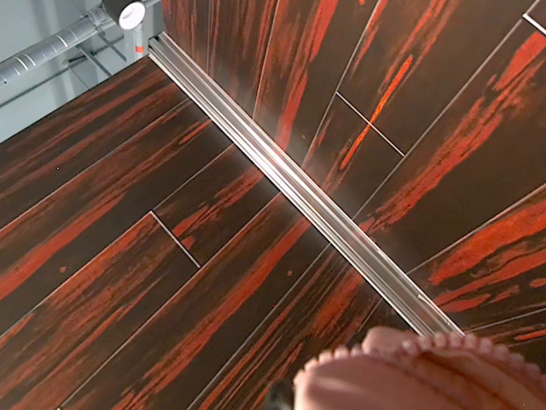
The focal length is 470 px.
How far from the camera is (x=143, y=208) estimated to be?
0.731 m

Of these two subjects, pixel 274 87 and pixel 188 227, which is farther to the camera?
pixel 188 227

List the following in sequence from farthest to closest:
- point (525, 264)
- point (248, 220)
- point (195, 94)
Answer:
point (195, 94), point (248, 220), point (525, 264)

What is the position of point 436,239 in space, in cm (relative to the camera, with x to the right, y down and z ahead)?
(21.6, 4.0, 62.2)

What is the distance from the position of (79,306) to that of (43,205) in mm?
149

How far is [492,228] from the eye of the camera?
53.0 cm

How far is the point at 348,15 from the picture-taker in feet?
1.565

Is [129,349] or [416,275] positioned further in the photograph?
[416,275]

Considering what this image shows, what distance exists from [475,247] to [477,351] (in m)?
0.499

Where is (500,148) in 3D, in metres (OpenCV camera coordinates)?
(0.224, -0.052, 0.450)

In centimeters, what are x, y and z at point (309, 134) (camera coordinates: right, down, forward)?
(5.5, -9.8, 68.1)

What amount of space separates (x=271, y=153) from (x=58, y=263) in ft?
1.133

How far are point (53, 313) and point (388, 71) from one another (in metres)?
0.514

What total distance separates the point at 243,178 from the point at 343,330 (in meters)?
0.270

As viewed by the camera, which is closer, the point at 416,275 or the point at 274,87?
the point at 274,87

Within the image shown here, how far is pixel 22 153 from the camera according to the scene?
0.721 metres

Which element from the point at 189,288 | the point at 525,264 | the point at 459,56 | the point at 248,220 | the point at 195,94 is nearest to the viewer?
the point at 459,56

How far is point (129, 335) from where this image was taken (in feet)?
2.180

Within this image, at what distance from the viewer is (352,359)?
116 mm

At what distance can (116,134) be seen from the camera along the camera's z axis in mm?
765

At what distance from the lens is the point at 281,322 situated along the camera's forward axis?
71.3cm

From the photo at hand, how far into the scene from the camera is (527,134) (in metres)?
0.418

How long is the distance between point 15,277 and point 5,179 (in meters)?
0.138
